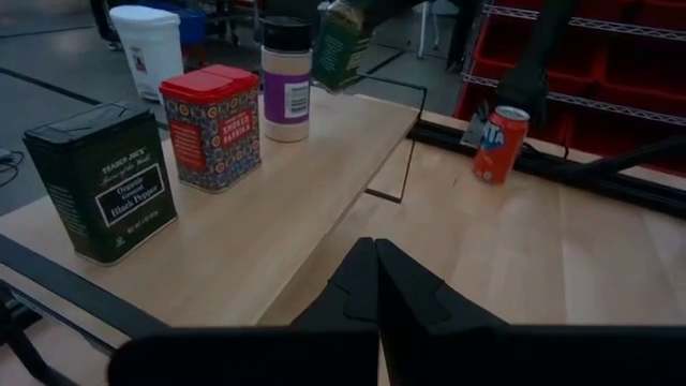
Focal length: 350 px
[request] Looking at the picture, what's the actual width of the red drink can? Round it.
[reply] Roughly 0.06 meters.
[request] Give me the longest visible dimension of the red drink can. Round it.
[reply] Roughly 0.13 meters.
[request] Length of the straight line joining the purple-labelled jar at (286,31) and the red drink can at (506,129)? Round it.
[reply] Roughly 0.41 meters.
